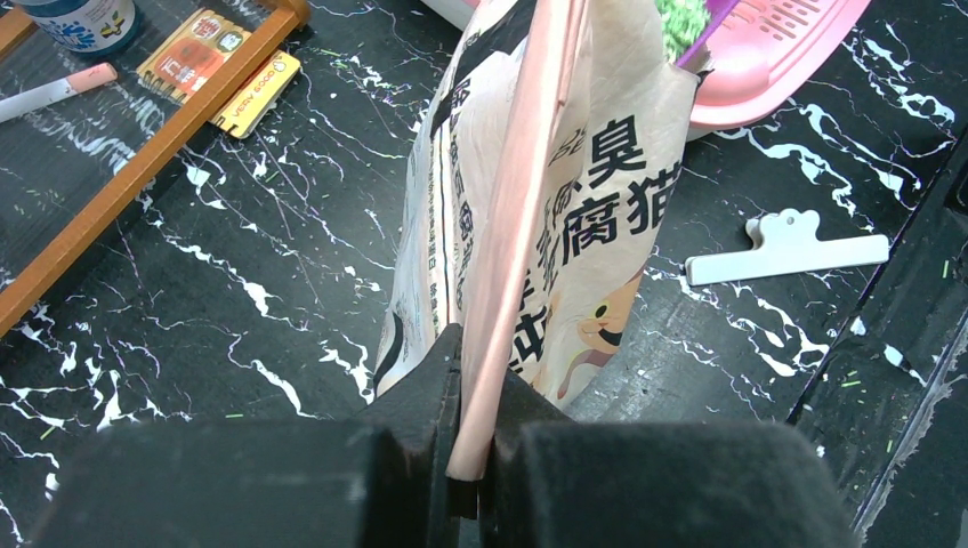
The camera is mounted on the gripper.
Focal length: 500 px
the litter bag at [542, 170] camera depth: 89 millimeters
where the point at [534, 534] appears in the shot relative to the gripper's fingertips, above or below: Below
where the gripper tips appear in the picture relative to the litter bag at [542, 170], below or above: Below
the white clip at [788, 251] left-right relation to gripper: Right
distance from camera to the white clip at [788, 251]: 353 millimeters
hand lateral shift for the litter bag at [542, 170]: Right by 15 millimeters
